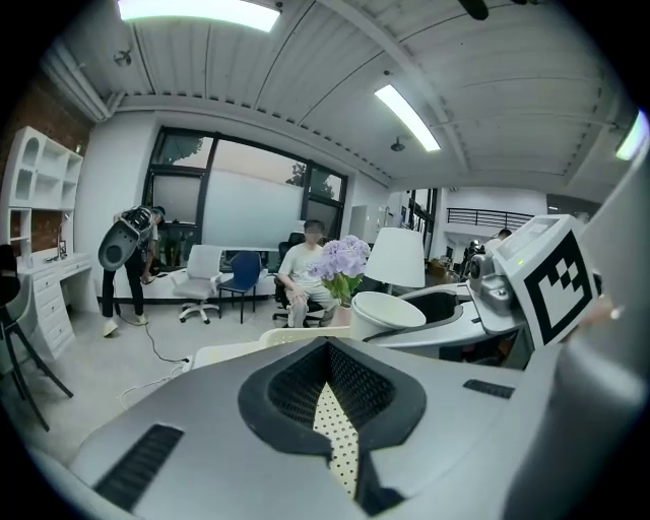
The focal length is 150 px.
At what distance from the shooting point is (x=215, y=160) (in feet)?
5.93

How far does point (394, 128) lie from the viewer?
172.6 cm

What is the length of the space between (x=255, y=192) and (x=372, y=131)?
2.11 m

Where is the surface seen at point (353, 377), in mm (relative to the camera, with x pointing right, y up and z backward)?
(17, -64, -74)

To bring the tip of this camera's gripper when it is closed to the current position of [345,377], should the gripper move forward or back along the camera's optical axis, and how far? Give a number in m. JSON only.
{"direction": "back", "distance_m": 0.030}

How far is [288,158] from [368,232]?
198.7cm

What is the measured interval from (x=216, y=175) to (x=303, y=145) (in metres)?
1.45

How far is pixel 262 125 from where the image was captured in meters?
1.72

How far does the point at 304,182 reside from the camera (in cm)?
266.7

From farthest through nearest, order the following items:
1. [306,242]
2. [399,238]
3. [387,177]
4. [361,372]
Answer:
[387,177], [306,242], [399,238], [361,372]

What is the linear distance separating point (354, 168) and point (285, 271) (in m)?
2.63

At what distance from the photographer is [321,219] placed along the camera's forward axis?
3.05m

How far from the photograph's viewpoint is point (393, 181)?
342.7 centimetres

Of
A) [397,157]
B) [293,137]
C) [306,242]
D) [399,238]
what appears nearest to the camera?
[399,238]

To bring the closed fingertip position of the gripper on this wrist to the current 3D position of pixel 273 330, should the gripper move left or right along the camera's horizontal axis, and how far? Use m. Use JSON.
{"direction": "left", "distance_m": 0.088}

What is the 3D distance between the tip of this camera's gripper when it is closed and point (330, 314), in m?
1.50

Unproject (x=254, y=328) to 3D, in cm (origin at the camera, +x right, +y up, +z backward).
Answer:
(-78.8, -73.3, -157.3)

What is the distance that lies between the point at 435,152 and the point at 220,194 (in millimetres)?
3612

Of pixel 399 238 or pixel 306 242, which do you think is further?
pixel 306 242

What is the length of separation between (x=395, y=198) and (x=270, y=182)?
10.486ft

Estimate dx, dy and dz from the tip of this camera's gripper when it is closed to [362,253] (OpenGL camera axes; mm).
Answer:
(77, 77, -231)

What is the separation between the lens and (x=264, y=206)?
2.39 metres

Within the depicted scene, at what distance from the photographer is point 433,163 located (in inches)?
89.74

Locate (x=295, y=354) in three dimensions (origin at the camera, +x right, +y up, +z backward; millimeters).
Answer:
(-17, -52, -79)

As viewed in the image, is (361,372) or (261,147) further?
(261,147)

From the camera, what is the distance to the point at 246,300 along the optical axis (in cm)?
211.8

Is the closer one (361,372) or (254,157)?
(361,372)
